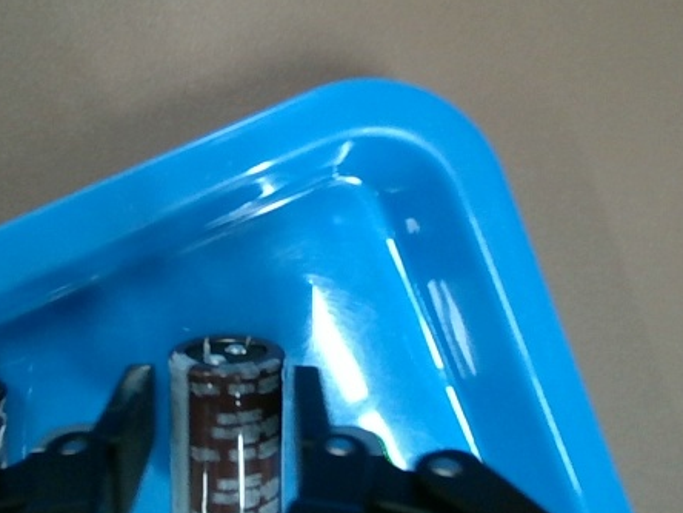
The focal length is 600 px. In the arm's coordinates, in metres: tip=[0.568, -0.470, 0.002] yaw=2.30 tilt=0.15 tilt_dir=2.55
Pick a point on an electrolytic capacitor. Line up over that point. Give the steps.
Electrolytic capacitor: pixel (226, 462)
Where the gripper would land: (221, 423)
Error right in the picture ≈ -0.001 m
Error up in the picture ≈ 0.003 m
Picture right, in the arm's axes = (cos(yaw), sin(yaw)) = (cos(2.30), sin(2.30)) = (-0.666, 0.746)
Picture up, in the arm's axes = (-sin(yaw), cos(yaw)) = (-0.746, -0.666)
Move = error right · picture right + error up · picture up = -0.001 · (-0.666, 0.746) + 0.003 · (-0.746, -0.666) = (-0.002, -0.003) m
New position = tip + move = (0.568, -0.470) + (-0.002, -0.003) = (0.566, -0.473) m
Distance to move = √((-0.002)² + (-0.003)²) = 0.004 m
Lined up before the move (within 0.02 m)? 0.004 < 0.02, so yes
